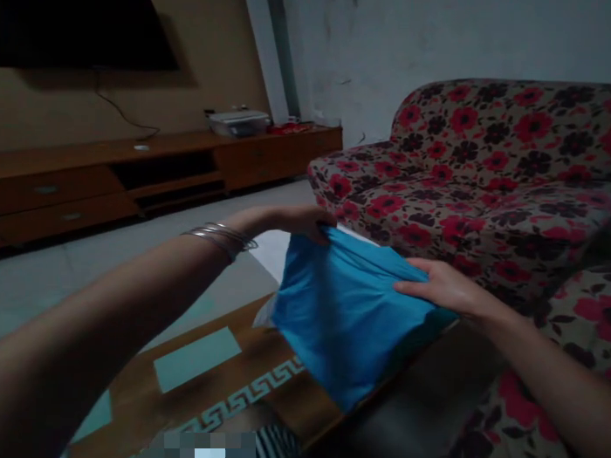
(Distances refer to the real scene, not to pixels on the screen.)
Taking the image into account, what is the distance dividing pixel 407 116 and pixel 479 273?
3.649 ft

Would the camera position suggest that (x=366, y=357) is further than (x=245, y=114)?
No

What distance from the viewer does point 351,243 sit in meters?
0.377

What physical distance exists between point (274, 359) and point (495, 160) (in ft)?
4.216

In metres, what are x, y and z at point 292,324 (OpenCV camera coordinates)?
(-0.020, 0.221, 0.502)

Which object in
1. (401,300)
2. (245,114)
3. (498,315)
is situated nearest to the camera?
(498,315)

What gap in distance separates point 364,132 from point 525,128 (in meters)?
1.197

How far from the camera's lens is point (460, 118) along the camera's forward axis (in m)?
1.122

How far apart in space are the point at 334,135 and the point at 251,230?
2188 millimetres

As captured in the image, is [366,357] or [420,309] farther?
[366,357]

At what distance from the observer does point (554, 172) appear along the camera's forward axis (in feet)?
2.858

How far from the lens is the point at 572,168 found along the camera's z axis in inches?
32.01

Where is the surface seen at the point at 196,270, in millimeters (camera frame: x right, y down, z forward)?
(-88, 46, 260)

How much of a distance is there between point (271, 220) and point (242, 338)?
0.709 meters

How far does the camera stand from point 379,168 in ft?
4.110

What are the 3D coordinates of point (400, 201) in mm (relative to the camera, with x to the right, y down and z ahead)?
(371, -144, 1028)

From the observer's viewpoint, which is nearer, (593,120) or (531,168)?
(593,120)

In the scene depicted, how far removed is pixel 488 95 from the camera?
1011 millimetres

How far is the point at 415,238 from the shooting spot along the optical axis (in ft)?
3.161

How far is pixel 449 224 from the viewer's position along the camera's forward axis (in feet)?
2.786

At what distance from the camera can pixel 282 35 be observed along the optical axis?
78.25 inches

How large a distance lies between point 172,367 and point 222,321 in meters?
0.401

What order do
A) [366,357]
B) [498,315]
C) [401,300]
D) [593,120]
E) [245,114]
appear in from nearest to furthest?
[498,315]
[401,300]
[366,357]
[593,120]
[245,114]
